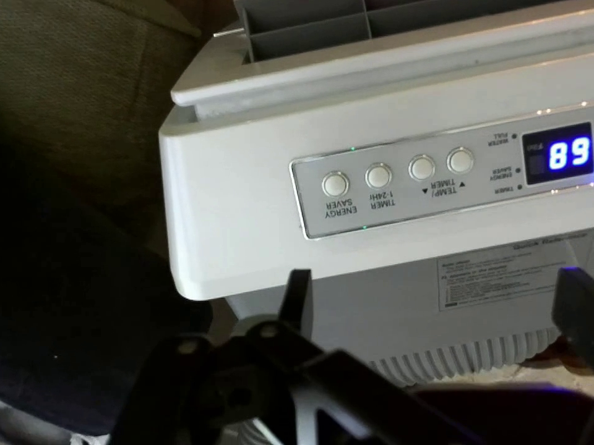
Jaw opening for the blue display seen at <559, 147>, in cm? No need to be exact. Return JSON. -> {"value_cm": 4}
